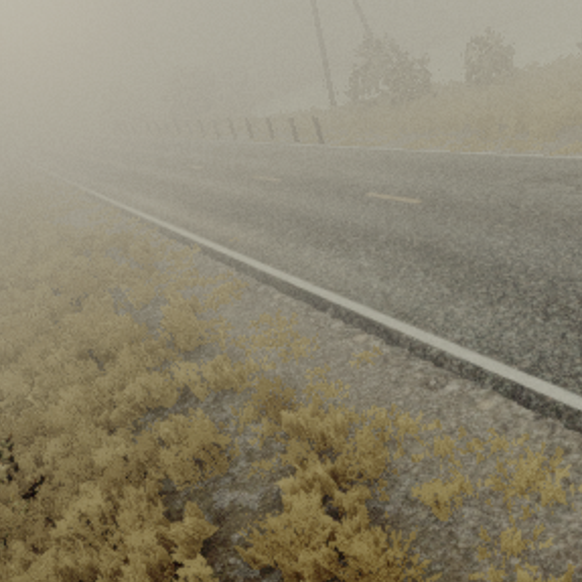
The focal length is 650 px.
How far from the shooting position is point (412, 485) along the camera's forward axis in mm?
5971

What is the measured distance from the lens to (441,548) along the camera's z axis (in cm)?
510

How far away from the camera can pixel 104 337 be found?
11489 mm

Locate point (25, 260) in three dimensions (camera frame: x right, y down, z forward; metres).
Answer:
(-7.34, -0.67, 19.81)

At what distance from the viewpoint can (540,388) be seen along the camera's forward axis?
21.5ft

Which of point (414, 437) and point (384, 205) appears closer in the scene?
point (414, 437)

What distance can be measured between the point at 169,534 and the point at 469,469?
3003mm

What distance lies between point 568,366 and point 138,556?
4.82 m

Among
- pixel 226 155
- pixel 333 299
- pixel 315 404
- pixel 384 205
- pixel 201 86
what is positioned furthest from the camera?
pixel 201 86

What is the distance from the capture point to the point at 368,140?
2480cm

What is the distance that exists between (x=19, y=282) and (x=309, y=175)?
27.8ft

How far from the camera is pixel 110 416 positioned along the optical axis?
9095mm

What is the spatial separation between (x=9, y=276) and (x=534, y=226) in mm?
13865

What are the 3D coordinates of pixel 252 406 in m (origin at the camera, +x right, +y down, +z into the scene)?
(-0.46, 1.46, 8.05)

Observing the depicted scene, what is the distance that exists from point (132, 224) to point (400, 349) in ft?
50.2

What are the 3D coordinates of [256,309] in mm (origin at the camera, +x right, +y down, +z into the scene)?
(-567, 386, 11771)

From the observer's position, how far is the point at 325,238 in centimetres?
1379

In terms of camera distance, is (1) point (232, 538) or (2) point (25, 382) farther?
(2) point (25, 382)

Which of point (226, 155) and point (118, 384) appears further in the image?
point (226, 155)

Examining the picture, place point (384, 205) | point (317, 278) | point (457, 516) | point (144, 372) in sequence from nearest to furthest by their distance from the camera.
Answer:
point (457, 516) → point (144, 372) → point (317, 278) → point (384, 205)

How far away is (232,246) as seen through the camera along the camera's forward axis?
15552mm

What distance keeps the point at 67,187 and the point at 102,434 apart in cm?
2804

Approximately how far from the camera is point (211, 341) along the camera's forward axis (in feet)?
35.9
